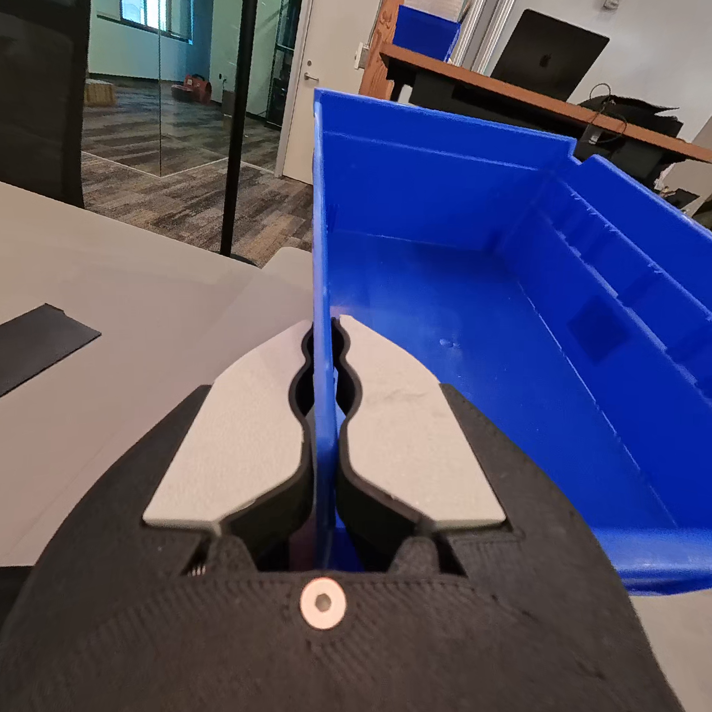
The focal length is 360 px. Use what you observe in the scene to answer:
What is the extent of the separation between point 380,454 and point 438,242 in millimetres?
311

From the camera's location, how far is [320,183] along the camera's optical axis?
0.17 metres

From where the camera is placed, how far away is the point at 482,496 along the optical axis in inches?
2.73

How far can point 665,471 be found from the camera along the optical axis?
0.20 m

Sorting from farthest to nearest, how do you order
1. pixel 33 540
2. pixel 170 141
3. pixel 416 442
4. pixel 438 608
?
pixel 170 141 → pixel 33 540 → pixel 416 442 → pixel 438 608

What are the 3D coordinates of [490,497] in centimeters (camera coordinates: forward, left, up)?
(7.0, -2.4, -2.6)

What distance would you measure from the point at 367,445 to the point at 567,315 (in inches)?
10.07

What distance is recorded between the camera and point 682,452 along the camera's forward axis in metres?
0.20

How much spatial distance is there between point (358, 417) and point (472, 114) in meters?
1.62

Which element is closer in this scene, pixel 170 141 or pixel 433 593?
pixel 433 593

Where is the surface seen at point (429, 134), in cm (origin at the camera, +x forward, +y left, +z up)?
(28.1, -5.4, 16.9)

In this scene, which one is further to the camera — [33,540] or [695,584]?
[33,540]

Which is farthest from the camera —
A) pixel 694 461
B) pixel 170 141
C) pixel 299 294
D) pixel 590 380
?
pixel 170 141

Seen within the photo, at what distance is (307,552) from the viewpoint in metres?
0.20

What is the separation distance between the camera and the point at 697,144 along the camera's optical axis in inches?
174.93

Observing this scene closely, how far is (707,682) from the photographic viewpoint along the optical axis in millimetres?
230

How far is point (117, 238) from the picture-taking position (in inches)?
19.56

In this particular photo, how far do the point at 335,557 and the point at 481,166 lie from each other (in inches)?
12.06

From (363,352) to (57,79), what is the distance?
914 mm

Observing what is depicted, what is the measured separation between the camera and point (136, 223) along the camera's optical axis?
1.98m

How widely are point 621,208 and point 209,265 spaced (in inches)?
18.66

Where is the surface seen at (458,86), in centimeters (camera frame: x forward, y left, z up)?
(133.7, -36.0, 97.4)
